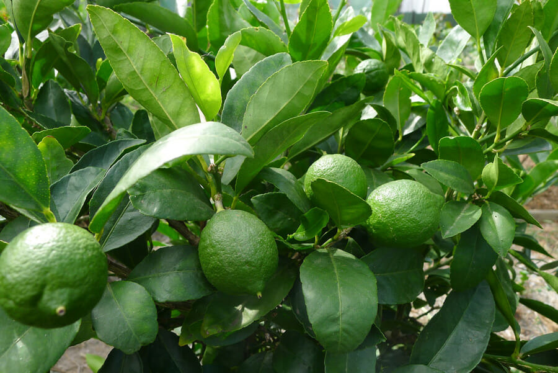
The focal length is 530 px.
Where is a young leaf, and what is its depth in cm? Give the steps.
Pixel: (172, 152)
Edge pixels: (90, 223), (229, 128)
Apparent size = √((229 − 90)² + (223 − 128)²) = 168 px
True size ≈ 9.1 cm
Distance from the camera = focal length × true size ÷ apparent size = 530 × 9.1 ÷ 168 = 28.7 cm
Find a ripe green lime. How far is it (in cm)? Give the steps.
Pixel: (237, 252)
Edge pixels: (221, 211), (254, 293)
Apparent size = √((254 − 221)² + (293 − 211)²) = 88 px
True size ≈ 5.9 cm
Distance from the camera = focal length × true size ÷ apparent size = 530 × 5.9 ÷ 88 = 35.5 cm
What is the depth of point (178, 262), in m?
0.379
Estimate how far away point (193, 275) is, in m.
0.375
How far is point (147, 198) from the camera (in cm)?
34.2
